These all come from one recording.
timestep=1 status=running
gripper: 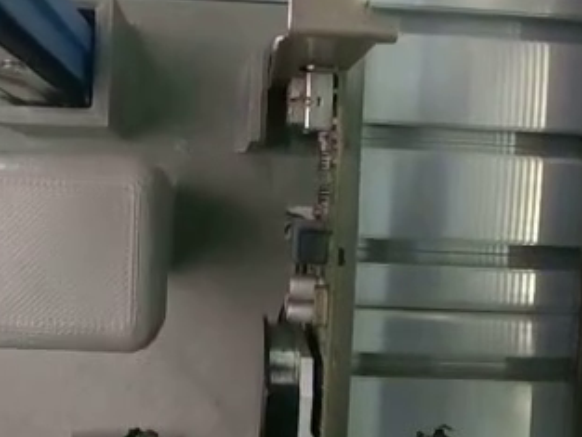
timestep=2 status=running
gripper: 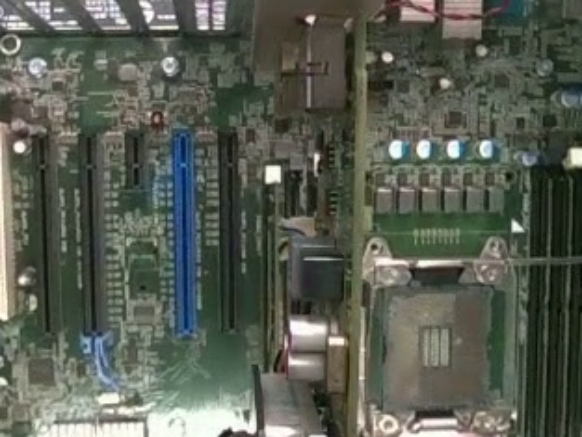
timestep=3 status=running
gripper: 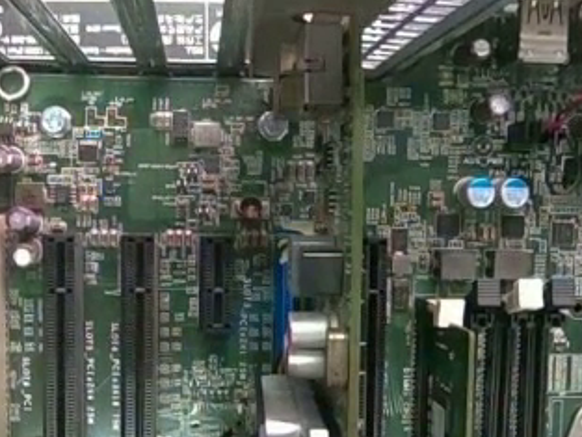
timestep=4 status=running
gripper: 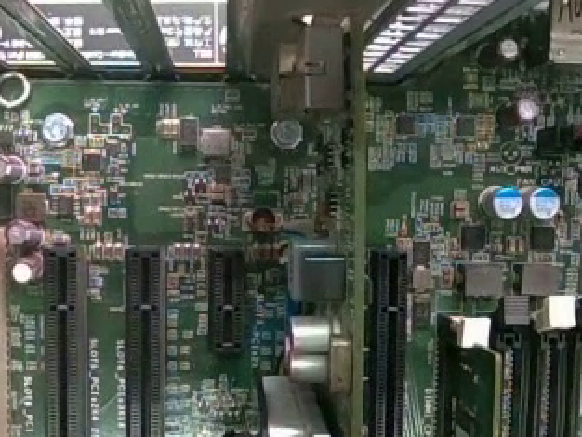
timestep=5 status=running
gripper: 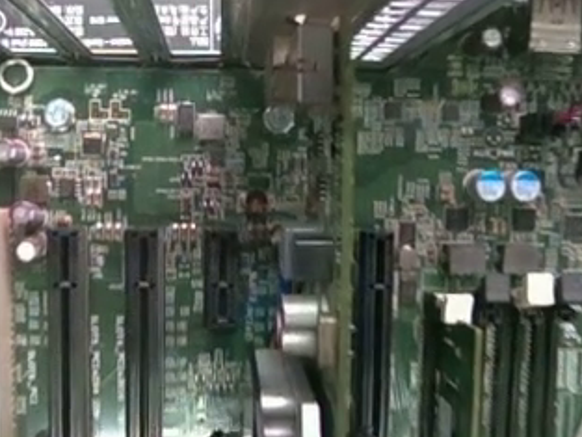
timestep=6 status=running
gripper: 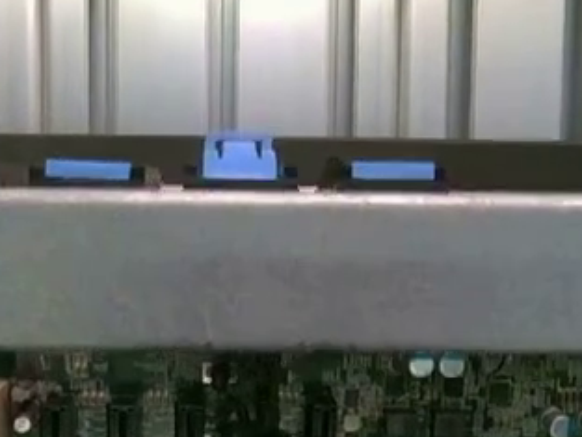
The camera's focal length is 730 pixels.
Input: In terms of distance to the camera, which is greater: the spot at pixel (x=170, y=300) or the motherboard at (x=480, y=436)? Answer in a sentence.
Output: Seen from the camera, of the spot at pixel (x=170, y=300) and the motherboard at (x=480, y=436) the further one is the motherboard at (x=480, y=436).
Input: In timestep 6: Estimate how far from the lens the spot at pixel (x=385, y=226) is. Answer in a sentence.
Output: The scene depth at the spot at pixel (x=385, y=226) is 7.7 cm.
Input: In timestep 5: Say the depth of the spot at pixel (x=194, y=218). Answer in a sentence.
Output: The z-distance from the camera to the spot at pixel (x=194, y=218) is 19.7 cm.
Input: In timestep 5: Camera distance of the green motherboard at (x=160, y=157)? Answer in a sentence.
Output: The scene depth at the green motherboard at (x=160, y=157) is 19.5 cm.
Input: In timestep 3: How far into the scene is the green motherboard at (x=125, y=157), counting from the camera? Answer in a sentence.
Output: The depth of the green motherboard at (x=125, y=157) is 19.6 cm.
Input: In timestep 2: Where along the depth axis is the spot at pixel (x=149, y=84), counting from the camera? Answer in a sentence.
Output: The distance between the lens and the spot at pixel (x=149, y=84) is 32.5 cm.
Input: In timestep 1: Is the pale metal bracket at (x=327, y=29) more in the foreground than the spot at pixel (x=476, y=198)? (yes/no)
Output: yes
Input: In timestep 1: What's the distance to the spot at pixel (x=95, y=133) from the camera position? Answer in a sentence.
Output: The scene depth at the spot at pixel (x=95, y=133) is 22.1 cm.
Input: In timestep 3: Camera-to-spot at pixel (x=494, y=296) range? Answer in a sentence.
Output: The estimated depth of the spot at pixel (x=494, y=296) from the camera is 19.1 cm.
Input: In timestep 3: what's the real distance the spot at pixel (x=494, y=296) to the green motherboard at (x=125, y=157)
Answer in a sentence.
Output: The direct distance between the spot at pixel (x=494, y=296) and the green motherboard at (x=125, y=157) works out to 10.3 cm.
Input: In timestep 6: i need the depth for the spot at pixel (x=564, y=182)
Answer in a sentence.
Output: The distance from the camera to the spot at pixel (x=564, y=182) comes out to 23.7 cm.
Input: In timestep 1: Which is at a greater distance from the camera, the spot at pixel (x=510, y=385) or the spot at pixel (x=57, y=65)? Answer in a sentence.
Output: Given the spot at pixel (x=510, y=385) and the spot at pixel (x=57, y=65), the farther one from the lens is the spot at pixel (x=510, y=385).
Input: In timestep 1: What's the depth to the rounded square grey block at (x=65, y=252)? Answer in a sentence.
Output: From the look of it, the rounded square grey block at (x=65, y=252) is 10.4 cm from the camera.
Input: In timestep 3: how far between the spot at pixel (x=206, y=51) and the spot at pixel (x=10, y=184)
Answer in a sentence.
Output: The segment joining the spot at pixel (x=206, y=51) and the spot at pixel (x=10, y=184) has a length of 6.4 cm.
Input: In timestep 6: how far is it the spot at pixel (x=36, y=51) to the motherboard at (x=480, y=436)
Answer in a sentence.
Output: Going straight from the spot at pixel (x=36, y=51) to the motherboard at (x=480, y=436) covers 19.0 cm.
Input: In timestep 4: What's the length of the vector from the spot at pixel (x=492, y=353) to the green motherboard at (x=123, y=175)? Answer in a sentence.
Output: The vector from the spot at pixel (x=492, y=353) to the green motherboard at (x=123, y=175) has a length of 9.9 cm.
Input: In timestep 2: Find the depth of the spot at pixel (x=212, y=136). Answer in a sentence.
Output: The spot at pixel (x=212, y=136) has a depth from the camera of 32.8 cm.
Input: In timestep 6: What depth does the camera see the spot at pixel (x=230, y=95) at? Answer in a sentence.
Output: The spot at pixel (x=230, y=95) sits 24.3 cm from the camera.
